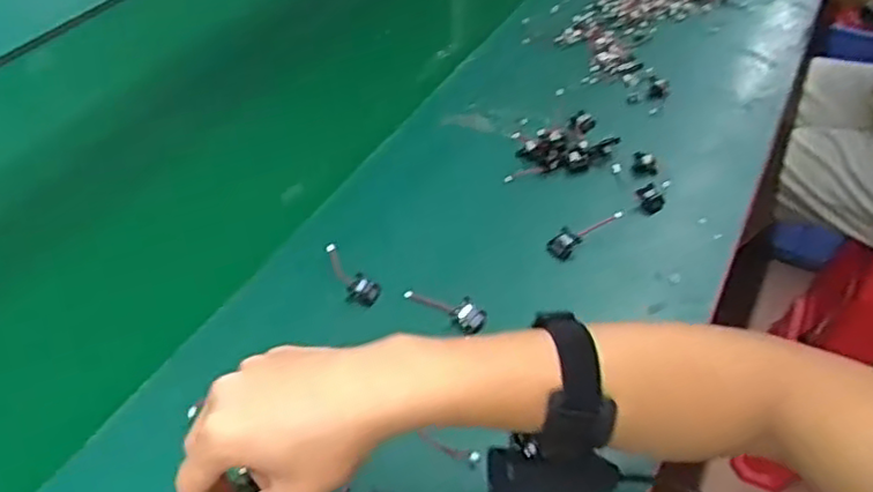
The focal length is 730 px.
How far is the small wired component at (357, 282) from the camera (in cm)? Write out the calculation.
Endpoints: (325, 248), (378, 297)
Actual size ~ 5.9 cm
Apparent size = sqrt((378 - 325)**2 + (297 - 248)**2) = 72 px
Distance = focal length * actual size / apparent size = 730 * 5.9 / 72 = 59.8 cm
